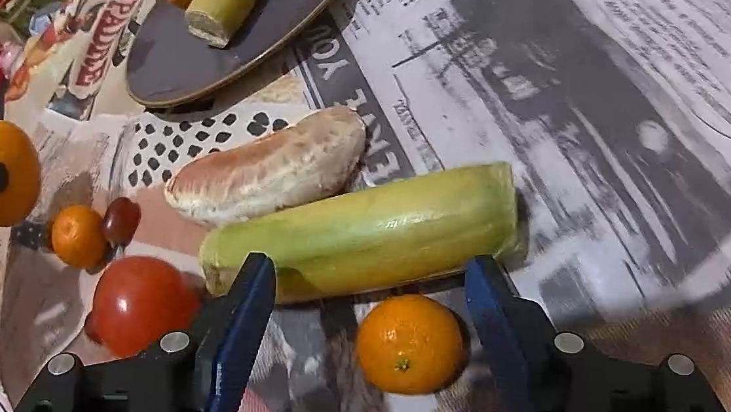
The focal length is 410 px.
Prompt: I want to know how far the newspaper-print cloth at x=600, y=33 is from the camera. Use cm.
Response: 16.0 cm

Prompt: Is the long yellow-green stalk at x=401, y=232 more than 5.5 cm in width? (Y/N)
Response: N

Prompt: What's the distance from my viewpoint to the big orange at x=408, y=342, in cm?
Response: 11.4 cm

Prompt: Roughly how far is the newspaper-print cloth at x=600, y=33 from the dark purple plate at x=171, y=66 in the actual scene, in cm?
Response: 26.4 cm

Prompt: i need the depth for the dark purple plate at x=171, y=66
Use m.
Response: 0.255 m

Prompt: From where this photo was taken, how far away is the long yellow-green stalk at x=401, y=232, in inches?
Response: 4.8 in

